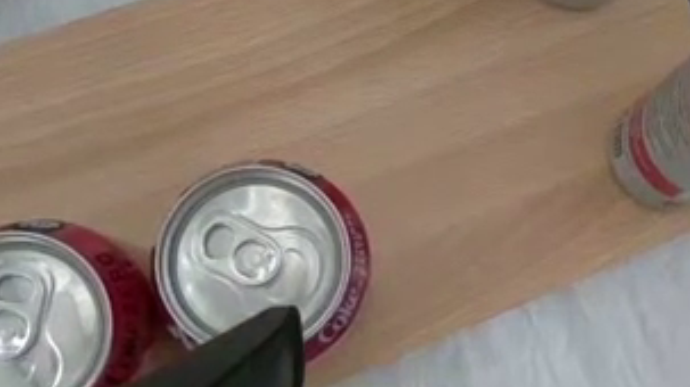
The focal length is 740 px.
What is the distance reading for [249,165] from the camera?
0.22m

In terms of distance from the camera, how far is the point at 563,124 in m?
0.34

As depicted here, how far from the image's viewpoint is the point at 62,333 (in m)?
0.21

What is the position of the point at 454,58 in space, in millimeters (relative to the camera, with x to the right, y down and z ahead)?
(53, -65, 352)

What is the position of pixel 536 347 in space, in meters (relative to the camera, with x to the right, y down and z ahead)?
(0.099, 0.080, 0.370)

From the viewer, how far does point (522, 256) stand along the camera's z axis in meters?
0.33

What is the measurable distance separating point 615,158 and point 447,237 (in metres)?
0.09

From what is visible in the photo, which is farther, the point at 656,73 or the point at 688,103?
the point at 656,73

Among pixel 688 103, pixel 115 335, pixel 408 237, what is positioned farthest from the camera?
pixel 408 237

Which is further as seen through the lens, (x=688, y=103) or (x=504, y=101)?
(x=504, y=101)

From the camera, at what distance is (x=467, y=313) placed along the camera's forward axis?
1.081ft

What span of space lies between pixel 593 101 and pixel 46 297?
251 mm

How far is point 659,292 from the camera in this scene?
37.3cm

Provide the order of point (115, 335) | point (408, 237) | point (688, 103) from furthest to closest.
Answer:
point (408, 237) > point (688, 103) > point (115, 335)

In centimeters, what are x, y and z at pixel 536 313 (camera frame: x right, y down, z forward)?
(10.0, 6.2, 37.3)

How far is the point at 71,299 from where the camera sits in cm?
21.5

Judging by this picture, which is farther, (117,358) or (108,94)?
(108,94)

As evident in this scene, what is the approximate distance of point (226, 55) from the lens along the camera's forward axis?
355 mm

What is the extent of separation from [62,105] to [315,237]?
184mm

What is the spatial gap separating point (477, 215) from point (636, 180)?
0.07m

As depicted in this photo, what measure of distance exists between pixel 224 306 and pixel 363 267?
1.63 inches

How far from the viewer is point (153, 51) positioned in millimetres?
356

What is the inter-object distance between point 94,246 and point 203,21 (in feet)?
0.53
